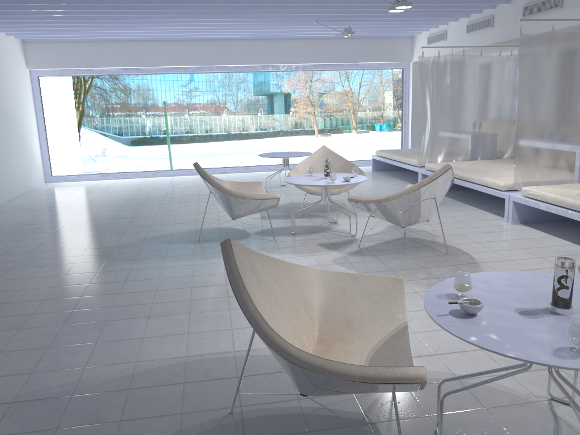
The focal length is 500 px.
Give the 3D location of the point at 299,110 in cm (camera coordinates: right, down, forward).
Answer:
(22, -242, 1133)

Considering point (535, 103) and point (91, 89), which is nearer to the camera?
point (535, 103)

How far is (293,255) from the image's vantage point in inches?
169

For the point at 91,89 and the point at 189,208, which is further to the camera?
the point at 91,89

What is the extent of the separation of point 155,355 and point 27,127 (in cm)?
732

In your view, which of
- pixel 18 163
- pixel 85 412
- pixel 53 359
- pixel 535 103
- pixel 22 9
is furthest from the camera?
pixel 18 163

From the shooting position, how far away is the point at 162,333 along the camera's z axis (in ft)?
9.44

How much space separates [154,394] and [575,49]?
4919 millimetres

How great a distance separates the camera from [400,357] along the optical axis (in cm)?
192

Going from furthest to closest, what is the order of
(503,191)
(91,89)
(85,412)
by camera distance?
(91,89) > (503,191) > (85,412)

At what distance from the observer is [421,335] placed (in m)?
2.75

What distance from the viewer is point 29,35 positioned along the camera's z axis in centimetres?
790

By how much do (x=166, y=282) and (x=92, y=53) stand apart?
6573 millimetres

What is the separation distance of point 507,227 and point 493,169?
1495 mm

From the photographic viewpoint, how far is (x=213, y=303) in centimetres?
330

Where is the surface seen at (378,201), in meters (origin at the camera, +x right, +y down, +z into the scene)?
(0.72, -0.13, 4.09)

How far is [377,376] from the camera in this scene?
59.2 inches

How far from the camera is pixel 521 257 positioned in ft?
13.2

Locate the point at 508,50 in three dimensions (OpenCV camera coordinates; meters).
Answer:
(3.53, -2.69, 8.09)

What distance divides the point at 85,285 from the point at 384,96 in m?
9.29

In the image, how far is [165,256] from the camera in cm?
438

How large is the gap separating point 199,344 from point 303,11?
5424 millimetres

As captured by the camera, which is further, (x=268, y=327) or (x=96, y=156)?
(x=96, y=156)
